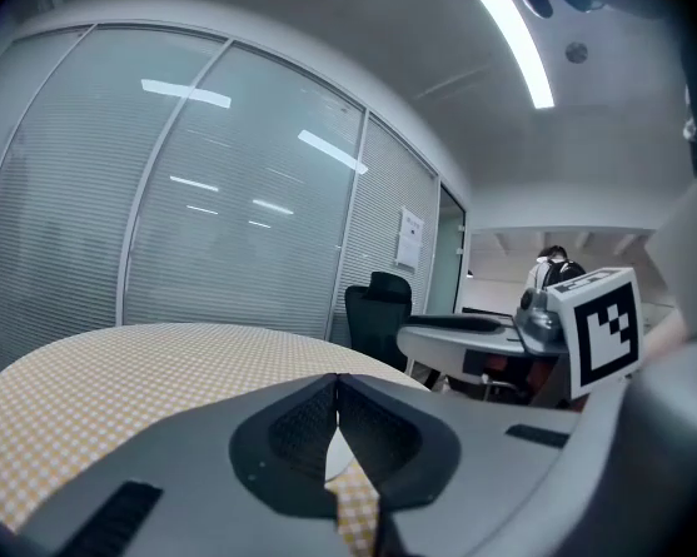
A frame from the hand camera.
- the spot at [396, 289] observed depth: 1146 mm
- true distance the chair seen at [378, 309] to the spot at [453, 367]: 994 mm
